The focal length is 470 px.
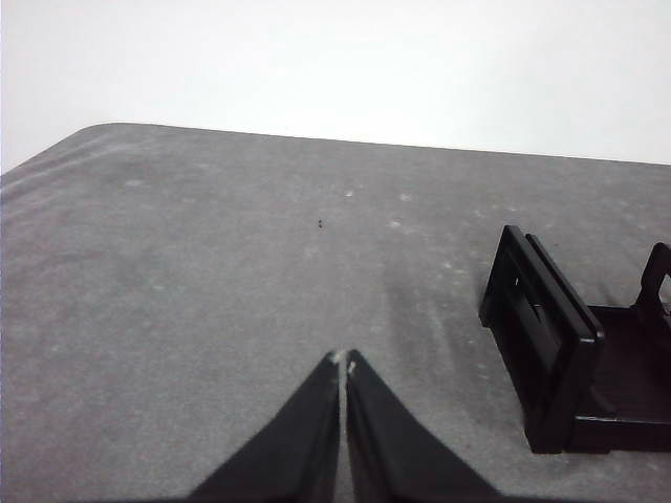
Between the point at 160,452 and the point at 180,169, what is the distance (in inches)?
16.13

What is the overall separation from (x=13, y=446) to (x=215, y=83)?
22.35 inches

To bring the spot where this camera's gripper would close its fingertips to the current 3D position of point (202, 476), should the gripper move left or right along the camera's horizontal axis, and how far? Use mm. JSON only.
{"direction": "left", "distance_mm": 70}

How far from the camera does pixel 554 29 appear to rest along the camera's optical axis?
645 millimetres

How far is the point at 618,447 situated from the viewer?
264mm

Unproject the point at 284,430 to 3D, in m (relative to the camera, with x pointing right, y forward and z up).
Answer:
(-0.010, 0.084, -0.031)

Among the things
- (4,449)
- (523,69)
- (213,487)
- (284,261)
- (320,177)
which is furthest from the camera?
(523,69)

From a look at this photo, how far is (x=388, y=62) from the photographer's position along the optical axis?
67.2 centimetres

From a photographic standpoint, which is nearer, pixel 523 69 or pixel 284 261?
pixel 284 261

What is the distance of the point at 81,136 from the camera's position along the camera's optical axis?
66.2 cm

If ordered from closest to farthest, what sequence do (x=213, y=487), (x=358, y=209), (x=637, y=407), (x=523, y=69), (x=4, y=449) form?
(x=213, y=487)
(x=4, y=449)
(x=637, y=407)
(x=358, y=209)
(x=523, y=69)

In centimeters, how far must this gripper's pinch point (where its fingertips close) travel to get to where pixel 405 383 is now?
18.9

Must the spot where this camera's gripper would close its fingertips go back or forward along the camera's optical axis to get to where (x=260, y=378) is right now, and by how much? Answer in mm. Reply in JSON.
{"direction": "forward", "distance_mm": 172}

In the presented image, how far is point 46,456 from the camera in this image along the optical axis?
23.9cm

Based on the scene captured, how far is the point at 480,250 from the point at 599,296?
107mm

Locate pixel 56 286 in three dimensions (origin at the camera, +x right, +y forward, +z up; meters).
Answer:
(-0.217, 0.362, -0.026)

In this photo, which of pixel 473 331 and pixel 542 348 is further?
pixel 473 331

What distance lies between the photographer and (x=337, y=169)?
62.6 cm

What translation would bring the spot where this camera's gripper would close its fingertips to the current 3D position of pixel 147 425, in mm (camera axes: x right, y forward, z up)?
(-107, 137, -65)

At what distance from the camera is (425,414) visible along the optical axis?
28.0 cm

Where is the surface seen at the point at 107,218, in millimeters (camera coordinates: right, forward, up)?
(-228, 463, 33)

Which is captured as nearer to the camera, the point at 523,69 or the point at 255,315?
the point at 255,315

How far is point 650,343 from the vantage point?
1.116 ft

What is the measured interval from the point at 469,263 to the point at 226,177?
30.8 centimetres

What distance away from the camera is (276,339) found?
327 mm

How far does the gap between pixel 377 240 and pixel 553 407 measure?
0.247 meters

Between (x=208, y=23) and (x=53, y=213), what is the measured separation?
0.346 meters
